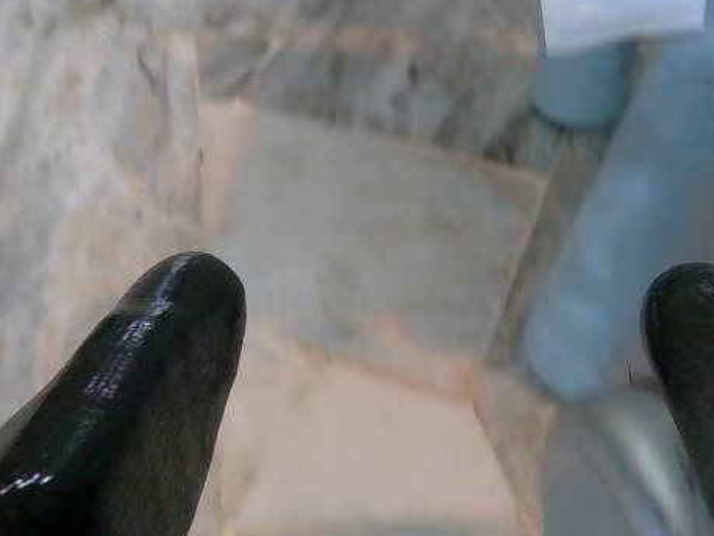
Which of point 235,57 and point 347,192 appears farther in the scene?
point 235,57

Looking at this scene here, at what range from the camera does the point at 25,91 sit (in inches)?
28.72

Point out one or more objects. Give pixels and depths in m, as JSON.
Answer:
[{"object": "chair leg", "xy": [633, 232], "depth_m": 0.290}]

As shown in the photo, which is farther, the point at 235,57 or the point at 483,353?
the point at 235,57

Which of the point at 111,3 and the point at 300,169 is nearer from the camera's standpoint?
the point at 300,169

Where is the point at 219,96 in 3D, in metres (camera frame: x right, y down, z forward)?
(-0.143, -0.181, 0.674)

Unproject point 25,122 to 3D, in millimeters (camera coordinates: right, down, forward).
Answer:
(-352, -156, 701)

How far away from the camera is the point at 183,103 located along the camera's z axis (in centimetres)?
67.7

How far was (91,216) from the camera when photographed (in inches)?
23.95

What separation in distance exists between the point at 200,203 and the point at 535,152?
308 millimetres

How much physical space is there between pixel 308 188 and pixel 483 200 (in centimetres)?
15.8

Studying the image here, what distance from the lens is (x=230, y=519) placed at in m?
0.425

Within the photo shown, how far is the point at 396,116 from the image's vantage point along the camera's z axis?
0.616 m

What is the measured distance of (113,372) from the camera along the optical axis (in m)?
0.068

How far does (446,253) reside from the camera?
517 millimetres

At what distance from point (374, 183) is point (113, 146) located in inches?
11.02

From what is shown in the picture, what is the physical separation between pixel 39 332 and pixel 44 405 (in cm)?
53.1

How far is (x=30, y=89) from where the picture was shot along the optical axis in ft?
2.395
